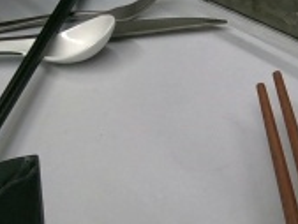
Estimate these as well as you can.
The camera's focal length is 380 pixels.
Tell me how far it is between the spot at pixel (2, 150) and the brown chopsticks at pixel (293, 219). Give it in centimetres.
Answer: Just about 16.2cm.
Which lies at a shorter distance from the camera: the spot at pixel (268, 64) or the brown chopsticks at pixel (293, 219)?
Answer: I'd say the brown chopsticks at pixel (293, 219).
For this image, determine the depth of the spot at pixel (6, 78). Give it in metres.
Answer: Maybe 0.277m.
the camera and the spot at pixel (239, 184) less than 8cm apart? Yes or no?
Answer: no
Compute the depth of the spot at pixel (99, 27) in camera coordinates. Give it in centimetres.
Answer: Maybe 26.5cm.
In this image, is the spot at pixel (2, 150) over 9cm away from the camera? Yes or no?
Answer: yes
